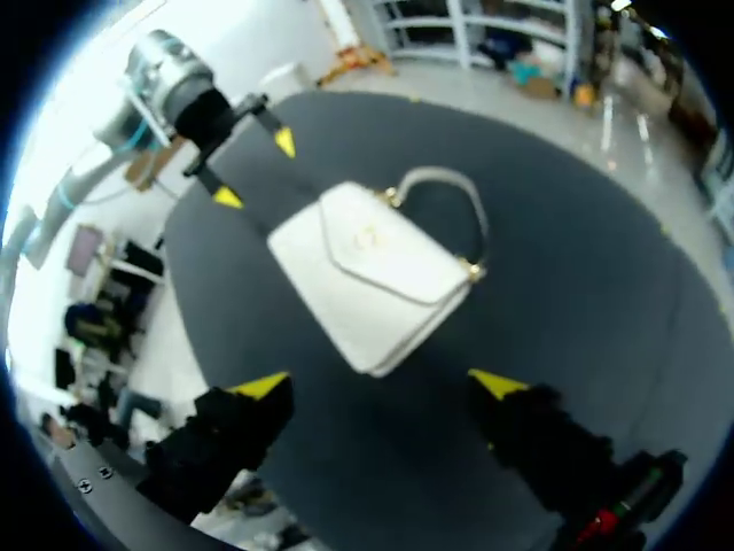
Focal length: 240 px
The additional distance from the camera to point (396, 102), beyond point (348, 489), is twenty-four centimetres.
The additional distance from the camera to point (233, 146), beyond point (334, 232), is thirty-six centimetres.
The additional distance from the camera to point (507, 194), beyond point (536, 276), is five centimetres.
The additional distance from the camera to the handle at (461, 184), beyond point (205, 111), is thirteen centimetres.
Going straight from point (205, 111) to the handle at (461, 184) covers thirty-four centimetres.
